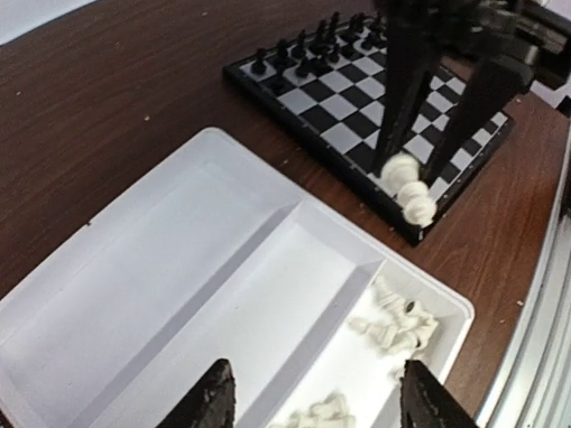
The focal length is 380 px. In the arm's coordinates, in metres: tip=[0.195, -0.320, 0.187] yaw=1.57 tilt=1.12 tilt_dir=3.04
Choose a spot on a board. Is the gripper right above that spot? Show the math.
Board: at (331, 108)
Where the gripper would land: (263, 415)
Offset right in the image ≈ 0.045 m
Offset up in the image ≈ 0.297 m
Image right, in the arm's axes = (cos(yaw), sin(yaw)) = (cos(1.57), sin(1.57)) = (0.001, 1.000)
Image up, in the arm's axes = (-sin(yaw), cos(yaw)) = (-1.000, 0.001)
Move = offset right × image right + offset up × image up = 0.045 × (0.001, 1.000) + 0.297 × (-1.000, 0.001) = (-0.297, 0.045) m
Goal = tip + move = (0.195, -0.320) + (-0.297, 0.045) = (-0.102, -0.275) m
Length of the move = √((-0.297)² + 0.045²) = 0.300 m
Lined up (within 0.02 m)? 0.300 ≥ 0.02, so no
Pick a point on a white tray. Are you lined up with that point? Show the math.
White tray: at (213, 261)
Where the gripper would land: (263, 415)
Offset right in the image ≈ -0.048 m
Offset up in the image ≈ 0.113 m
Image right, in the arm's axes = (cos(yaw), sin(yaw)) = (cos(1.57), sin(1.57)) = (0.001, 1.000)
Image up, in the arm's axes = (-sin(yaw), cos(yaw)) = (-1.000, 0.001)
Move = offset right × image right + offset up × image up = -0.048 × (0.001, 1.000) + 0.113 × (-1.000, 0.001) = (-0.113, -0.048) m
Goal = tip + move = (0.195, -0.320) + (-0.113, -0.048) = (0.082, -0.368) m
Length of the move = √((-0.113)² + (-0.048)²) = 0.123 m
Lined up (within 0.02 m)? 0.123 ≥ 0.02, so no
